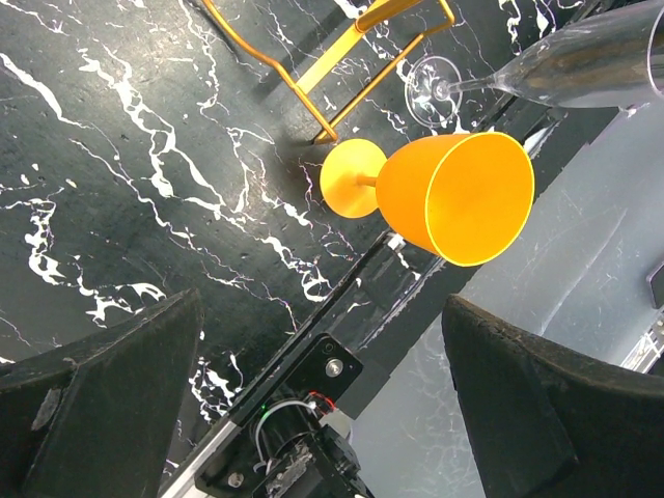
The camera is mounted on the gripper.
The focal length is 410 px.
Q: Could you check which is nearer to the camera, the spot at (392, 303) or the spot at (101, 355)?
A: The nearer one is the spot at (101, 355).
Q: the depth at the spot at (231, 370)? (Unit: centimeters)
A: The camera is 38.7 centimeters from the spot at (231, 370).
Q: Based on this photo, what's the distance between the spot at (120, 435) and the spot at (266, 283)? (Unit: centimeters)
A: 28.7 centimeters
